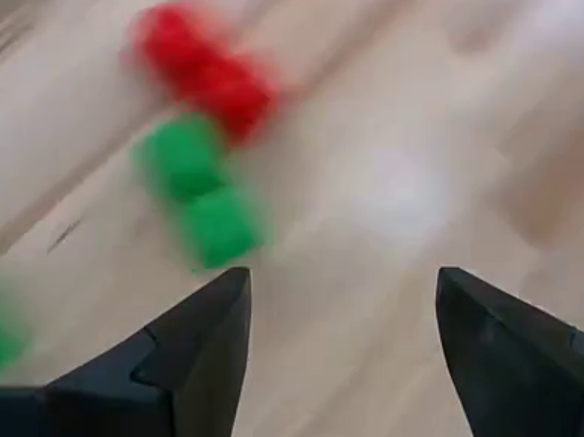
Q1. How much more must the gripper move forward for its fingers to be level with the red block seen at (208, 67) in millimeters? Use a full sentence.
A1. Along the tool axis, the red block seen at (208, 67) sits beyond the tool tip by 115 millimeters.

Q2. How much more must the gripper move forward for its fingers to be level with the green block seen at (201, 191) in millimeters? Use a full sentence.
A2. Along the tool axis, the green block seen at (201, 191) sits beyond the tool tip by 91 millimeters.

Q3. does the gripper need to shift left to line up with the red block seen at (208, 67)
Reply YES or NO.
A3. YES.

Q4. what's the side-to-side gap from the fingers to the green block seen at (201, 191)
Measure in millimeters. Use a full sentence.
A4. I need to move sideways to line up with the green block seen at (201, 191), and the move is 52 millimeters left.

